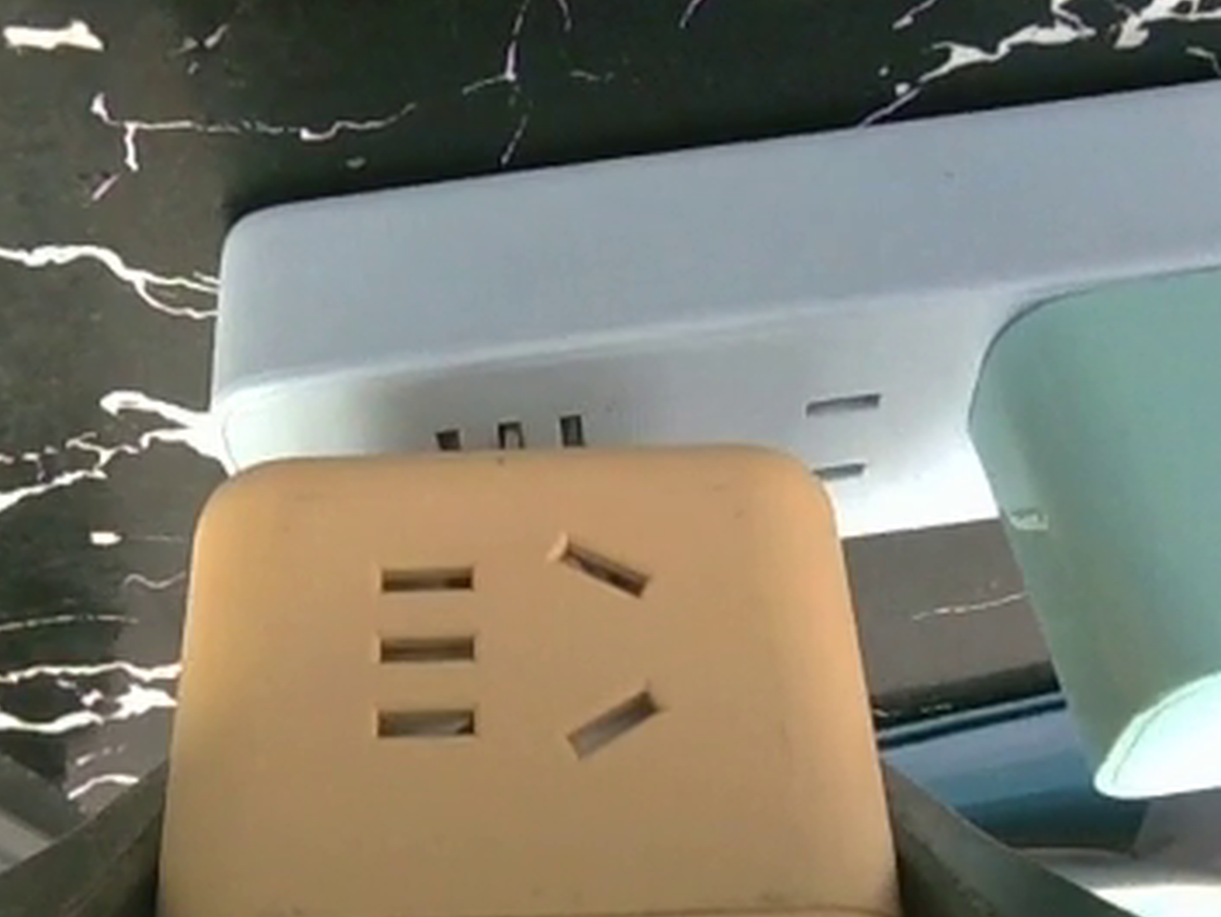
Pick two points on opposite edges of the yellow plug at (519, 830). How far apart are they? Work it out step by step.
Real size ≈ 5.7 cm
Opposite edges: (167, 830), (887, 830)
Apparent size = 887 − 167 = 720 px
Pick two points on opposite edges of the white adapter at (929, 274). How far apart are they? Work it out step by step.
Real size ≈ 4.6 cm
Opposite edges: (910, 124), (962, 519)
Apparent size = √((962 − 910)² + (519 − 124)²) = 398 px
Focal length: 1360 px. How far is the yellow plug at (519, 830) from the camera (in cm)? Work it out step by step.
Depth = focal length × real size / apparent size = 1360 × 5.7 / 720 = 10.8 cm
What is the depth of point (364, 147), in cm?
14.1
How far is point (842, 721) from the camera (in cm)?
11.1
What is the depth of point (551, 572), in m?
0.115
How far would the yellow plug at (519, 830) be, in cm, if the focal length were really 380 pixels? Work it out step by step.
Depth = focal length × real size / apparent size = 380 × 5.7 / 720 = 3.0 cm
